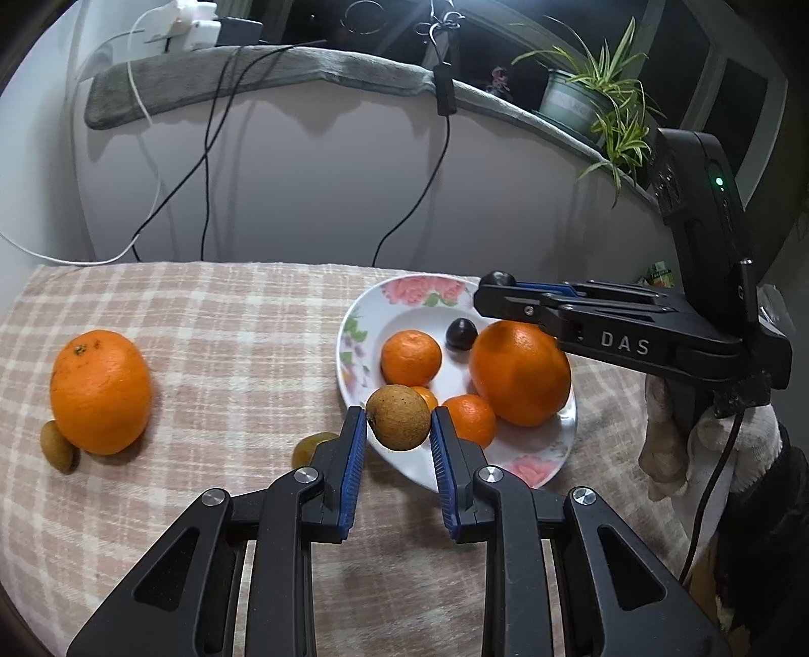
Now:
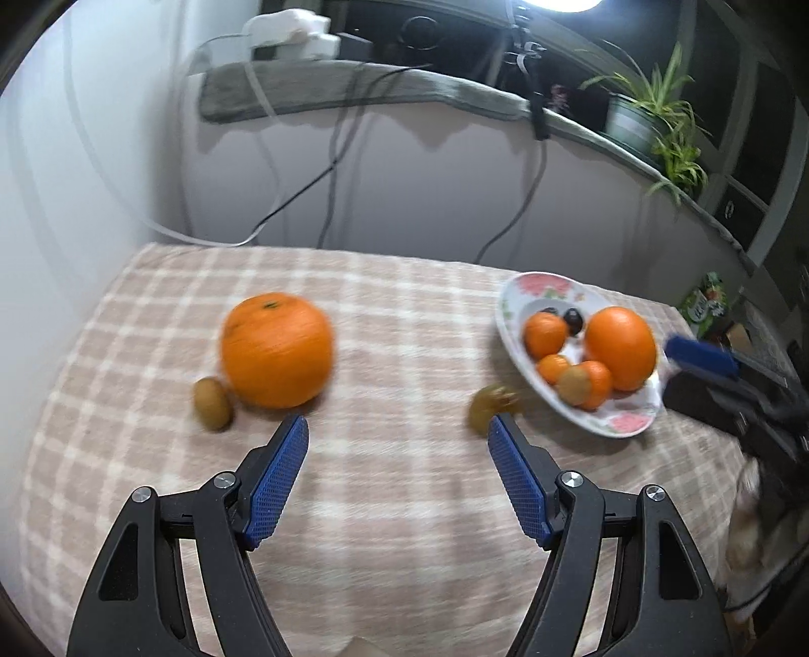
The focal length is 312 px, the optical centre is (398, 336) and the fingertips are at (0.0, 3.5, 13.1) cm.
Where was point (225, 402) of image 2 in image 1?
[66, 446]
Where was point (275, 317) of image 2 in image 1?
[82, 363]
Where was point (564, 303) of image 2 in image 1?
[451, 312]
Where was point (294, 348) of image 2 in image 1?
[96, 398]
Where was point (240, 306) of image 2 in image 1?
[64, 349]
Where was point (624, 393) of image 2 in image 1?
[523, 430]
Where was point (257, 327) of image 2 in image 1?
[67, 376]
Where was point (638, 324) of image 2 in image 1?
[543, 342]
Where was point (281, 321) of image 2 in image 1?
[87, 368]
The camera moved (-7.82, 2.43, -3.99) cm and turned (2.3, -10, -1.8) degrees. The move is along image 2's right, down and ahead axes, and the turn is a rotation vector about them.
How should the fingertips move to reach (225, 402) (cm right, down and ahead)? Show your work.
Same point in image 1: (66, 446)
Lens distortion: too large to triangulate
Depth by eye ~ 15.7 cm
Right of the camera ~ -10.0 cm
Down from the camera ~ 3.8 cm
From the fingertips = (right, down, depth) - fingertips = (-10.0, 3.8, 15.7) - (0.0, 3.5, 13.1) = (-10.0, 0.3, 2.6) cm
Between the fingers? no
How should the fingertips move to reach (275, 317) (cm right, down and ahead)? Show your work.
Same point in image 1: (82, 363)
Lens distortion: too large to triangulate
Depth by eye ~ 16.2 cm
Right of the camera ~ -6.8 cm
Down from the camera ~ -1.0 cm
From the fingertips = (right, down, depth) - fingertips = (-6.8, -1.0, 16.2) - (0.0, 3.5, 13.1) = (-6.8, -4.5, 3.1) cm
Between the fingers? no
